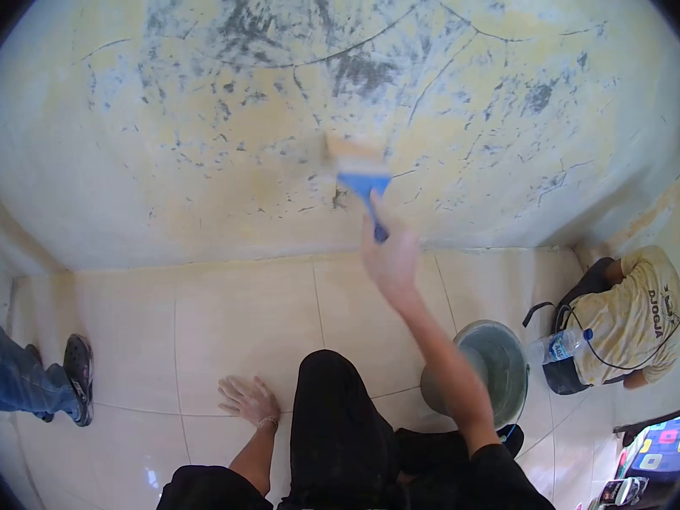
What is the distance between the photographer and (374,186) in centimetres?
36.5

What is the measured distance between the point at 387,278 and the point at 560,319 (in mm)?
873

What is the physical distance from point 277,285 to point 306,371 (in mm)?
297

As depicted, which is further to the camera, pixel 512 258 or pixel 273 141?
pixel 512 258

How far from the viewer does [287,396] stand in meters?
0.583

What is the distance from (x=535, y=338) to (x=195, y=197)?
1146 millimetres

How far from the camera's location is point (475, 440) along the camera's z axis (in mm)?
248

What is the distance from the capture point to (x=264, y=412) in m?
0.518

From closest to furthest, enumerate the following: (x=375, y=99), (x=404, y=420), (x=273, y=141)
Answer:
1. (x=375, y=99)
2. (x=273, y=141)
3. (x=404, y=420)

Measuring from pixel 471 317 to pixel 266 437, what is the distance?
0.681m

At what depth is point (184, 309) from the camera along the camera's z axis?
23.89 inches

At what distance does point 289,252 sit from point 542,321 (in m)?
0.987

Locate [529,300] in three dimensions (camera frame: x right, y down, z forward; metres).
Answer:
(0.762, 0.177, 0.841)

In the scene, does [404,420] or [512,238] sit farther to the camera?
[512,238]

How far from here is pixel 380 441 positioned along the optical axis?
430 mm

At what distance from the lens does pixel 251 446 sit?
1.202 ft

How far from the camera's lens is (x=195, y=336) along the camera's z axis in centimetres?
58.6

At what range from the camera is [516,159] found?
18.47 inches

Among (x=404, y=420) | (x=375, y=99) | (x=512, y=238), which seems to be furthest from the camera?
(x=512, y=238)

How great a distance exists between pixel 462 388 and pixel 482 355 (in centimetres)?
45.6

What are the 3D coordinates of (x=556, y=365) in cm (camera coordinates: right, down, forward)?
(77.6, 39.2, 63.2)

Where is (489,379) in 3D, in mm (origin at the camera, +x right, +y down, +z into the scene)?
(427, 352, 596)
